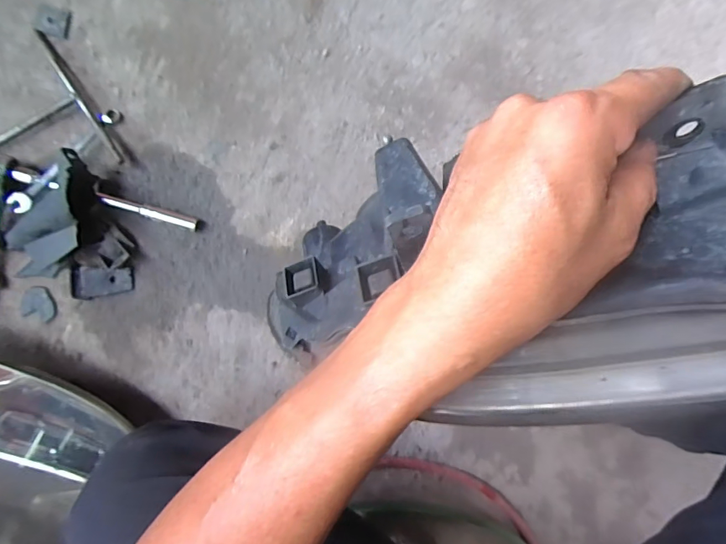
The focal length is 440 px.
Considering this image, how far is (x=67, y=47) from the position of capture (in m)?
0.529

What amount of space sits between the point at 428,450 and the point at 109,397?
39.9cm

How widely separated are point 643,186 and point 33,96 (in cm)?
65.1

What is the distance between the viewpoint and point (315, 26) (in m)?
0.564

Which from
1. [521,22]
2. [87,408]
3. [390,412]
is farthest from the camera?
[521,22]

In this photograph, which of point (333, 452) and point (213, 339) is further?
point (213, 339)

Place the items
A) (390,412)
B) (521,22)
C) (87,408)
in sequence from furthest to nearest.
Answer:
(521,22), (87,408), (390,412)

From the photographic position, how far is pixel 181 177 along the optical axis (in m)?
0.543

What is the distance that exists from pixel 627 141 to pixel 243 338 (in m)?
0.480

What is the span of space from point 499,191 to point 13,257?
0.607m

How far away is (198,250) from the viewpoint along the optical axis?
546mm

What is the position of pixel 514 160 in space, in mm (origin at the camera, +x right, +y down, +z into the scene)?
(56, -41, 163)

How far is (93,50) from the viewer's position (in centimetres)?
53.1

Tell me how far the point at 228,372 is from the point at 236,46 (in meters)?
0.403

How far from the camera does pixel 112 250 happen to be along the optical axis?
0.515m

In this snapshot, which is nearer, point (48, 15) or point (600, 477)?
point (48, 15)

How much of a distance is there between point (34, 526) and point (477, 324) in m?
0.440

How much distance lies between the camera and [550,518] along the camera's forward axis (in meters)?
0.607

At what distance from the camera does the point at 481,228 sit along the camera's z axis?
0.549 feet

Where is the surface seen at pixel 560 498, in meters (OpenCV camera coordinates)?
(0.271, 0.312, 0.609)

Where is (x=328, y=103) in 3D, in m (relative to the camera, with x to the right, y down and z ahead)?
(-0.043, -0.215, 0.563)

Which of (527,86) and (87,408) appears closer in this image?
(87,408)

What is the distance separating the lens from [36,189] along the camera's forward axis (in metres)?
0.511
